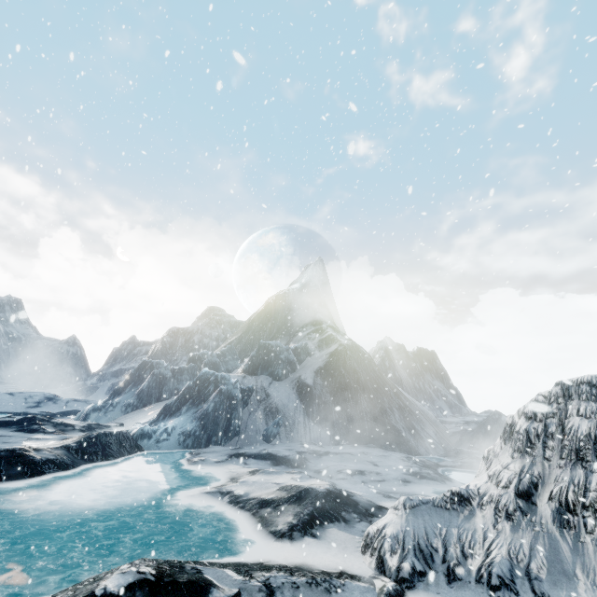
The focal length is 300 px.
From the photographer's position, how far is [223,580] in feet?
17.2

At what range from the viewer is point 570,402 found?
8484 mm

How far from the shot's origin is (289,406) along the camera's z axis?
27.4 metres

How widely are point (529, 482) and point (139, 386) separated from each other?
3740 centimetres

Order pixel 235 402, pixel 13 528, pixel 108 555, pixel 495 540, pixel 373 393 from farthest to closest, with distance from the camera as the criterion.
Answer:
1. pixel 373 393
2. pixel 235 402
3. pixel 13 528
4. pixel 108 555
5. pixel 495 540

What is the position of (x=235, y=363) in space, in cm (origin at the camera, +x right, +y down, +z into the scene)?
(-953, 981, 4519)

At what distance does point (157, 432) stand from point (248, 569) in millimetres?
18675

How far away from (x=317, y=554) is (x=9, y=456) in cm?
1379

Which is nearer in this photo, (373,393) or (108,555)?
(108,555)

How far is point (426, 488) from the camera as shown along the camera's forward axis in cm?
1467

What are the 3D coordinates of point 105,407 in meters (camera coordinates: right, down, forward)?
(-20.40, 11.51, 31.61)

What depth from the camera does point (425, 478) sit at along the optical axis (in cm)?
1588

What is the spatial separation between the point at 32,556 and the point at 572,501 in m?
12.5

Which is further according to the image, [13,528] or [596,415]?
[13,528]

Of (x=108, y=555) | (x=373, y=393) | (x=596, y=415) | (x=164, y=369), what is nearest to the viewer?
(x=108, y=555)

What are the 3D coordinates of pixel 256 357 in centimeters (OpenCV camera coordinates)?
(-480, 670, 3378)

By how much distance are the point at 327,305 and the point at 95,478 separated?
47973 millimetres

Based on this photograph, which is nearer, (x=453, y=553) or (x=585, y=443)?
(x=453, y=553)

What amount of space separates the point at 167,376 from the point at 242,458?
22704mm

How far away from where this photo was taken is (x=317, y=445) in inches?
898

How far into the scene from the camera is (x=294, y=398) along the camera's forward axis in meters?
28.6

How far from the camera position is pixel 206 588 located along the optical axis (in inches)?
190

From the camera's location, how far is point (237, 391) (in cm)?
2697
